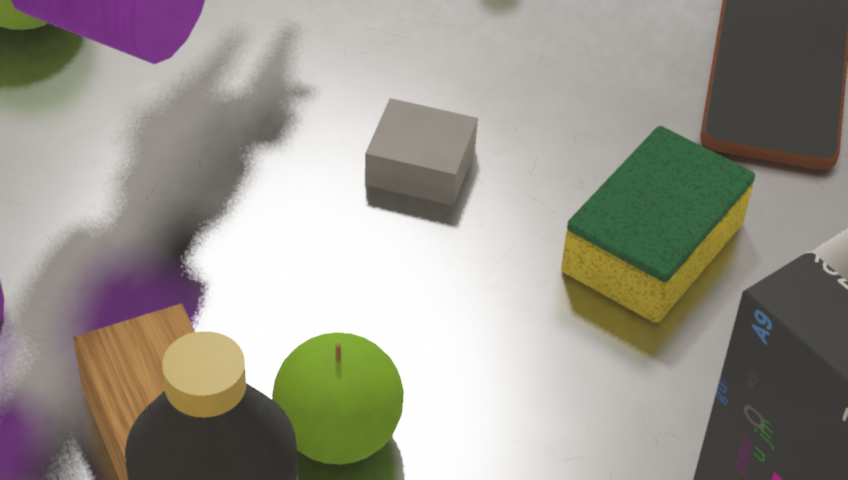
- Where along the depth axis is the sponge near (657, 223), counting from the camera? Use m.
- 0.885 metres
- Where along the depth axis is the block near (420, 151), counting from the camera? Use m.
- 0.933 metres
- Where along the depth axis is the spot at pixel (846, 456), counting from the camera? Use m.
- 0.664 metres
- Where along the depth axis is the spot at pixel (749, 75), counting from the camera? Use m.
- 1.008 metres
- Where along the depth axis is the spot at pixel (755, 194), counting from the camera? Use m.
- 0.955 metres
- Where along the depth axis is the spot at pixel (343, 165), counting from the camera? Use m.
- 0.958 metres
- Seen from the camera, which is farther off, the spot at pixel (505, 446) or the spot at pixel (163, 138)?
- The spot at pixel (163, 138)
- Can you tell how far the spot at pixel (100, 49) is from the camera? Use m.
- 1.013 metres
